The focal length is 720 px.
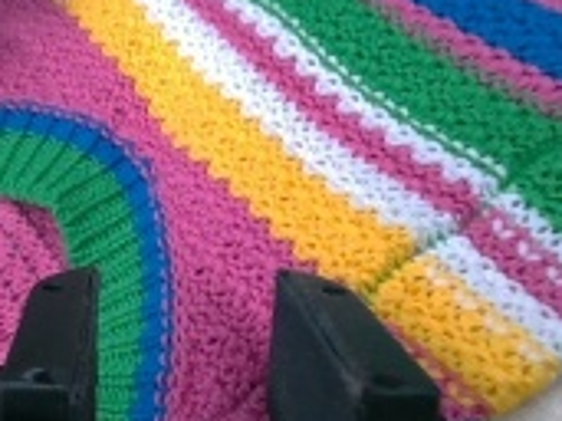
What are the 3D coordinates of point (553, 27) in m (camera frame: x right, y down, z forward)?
(0.048, -0.033, 0.150)

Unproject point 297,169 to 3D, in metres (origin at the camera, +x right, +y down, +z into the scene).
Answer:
(0.002, -0.008, 0.144)

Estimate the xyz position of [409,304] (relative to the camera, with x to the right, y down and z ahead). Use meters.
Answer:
(0.019, 0.014, 0.115)

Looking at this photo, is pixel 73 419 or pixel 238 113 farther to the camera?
pixel 238 113

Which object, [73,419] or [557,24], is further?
[557,24]

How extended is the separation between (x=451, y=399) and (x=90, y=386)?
4.9 cm

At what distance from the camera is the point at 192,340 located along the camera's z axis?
0.11 metres

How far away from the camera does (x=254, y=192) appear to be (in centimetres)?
14.3

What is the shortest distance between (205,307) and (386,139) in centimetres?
5.1

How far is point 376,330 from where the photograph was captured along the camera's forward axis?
84 mm

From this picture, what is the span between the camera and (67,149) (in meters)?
0.15

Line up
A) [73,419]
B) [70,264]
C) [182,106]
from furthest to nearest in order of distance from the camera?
[182,106] → [70,264] → [73,419]

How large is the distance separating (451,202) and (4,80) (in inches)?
4.10

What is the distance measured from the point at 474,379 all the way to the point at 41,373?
0.06 meters

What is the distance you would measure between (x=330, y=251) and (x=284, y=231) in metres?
0.01

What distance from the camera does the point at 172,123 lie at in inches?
6.07

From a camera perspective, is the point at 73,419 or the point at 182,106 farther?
the point at 182,106

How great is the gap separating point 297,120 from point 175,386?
0.07 metres

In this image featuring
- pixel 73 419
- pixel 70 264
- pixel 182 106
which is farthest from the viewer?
pixel 182 106

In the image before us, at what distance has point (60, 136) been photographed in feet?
0.51

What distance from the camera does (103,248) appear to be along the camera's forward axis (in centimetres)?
13.7

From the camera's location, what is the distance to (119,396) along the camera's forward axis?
11.1 centimetres

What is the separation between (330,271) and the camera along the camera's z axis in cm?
11.5
